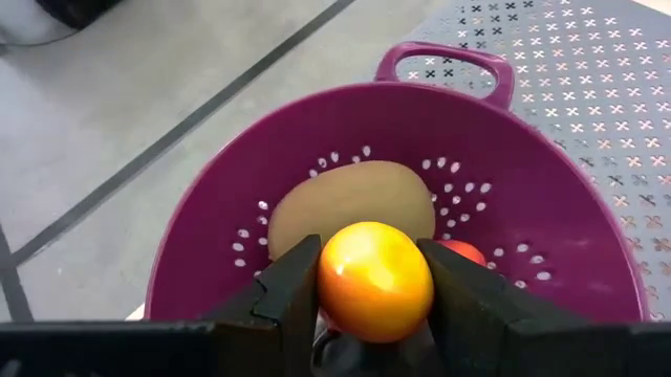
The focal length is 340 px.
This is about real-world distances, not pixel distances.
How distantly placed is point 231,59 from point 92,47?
978 mm

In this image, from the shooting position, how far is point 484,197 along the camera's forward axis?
14.1 centimetres

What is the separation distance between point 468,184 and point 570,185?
0.133 ft

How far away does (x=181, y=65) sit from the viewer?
1.792m

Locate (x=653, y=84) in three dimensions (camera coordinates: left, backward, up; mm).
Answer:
(-177, -189, 60)

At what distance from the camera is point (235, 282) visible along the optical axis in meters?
0.144

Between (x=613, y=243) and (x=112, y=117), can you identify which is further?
(x=112, y=117)

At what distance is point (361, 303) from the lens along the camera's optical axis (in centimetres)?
7.2

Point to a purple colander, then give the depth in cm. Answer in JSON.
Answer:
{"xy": [210, 209], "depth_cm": 13.5}

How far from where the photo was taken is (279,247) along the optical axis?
0.443ft

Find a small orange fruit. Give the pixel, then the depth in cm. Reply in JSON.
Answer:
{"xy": [374, 282], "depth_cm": 7.3}

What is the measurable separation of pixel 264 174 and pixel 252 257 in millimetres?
37

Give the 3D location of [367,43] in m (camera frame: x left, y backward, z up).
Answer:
(-0.137, -1.597, 0.701)

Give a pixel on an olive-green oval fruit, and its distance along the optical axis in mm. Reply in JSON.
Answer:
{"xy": [351, 204], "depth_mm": 129}

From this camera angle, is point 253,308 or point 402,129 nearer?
point 253,308

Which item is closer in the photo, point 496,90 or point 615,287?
point 615,287

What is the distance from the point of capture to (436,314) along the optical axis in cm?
8.9

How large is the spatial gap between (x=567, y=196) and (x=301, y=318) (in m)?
0.097

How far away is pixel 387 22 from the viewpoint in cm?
162.6

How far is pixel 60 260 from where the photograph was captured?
1422 mm
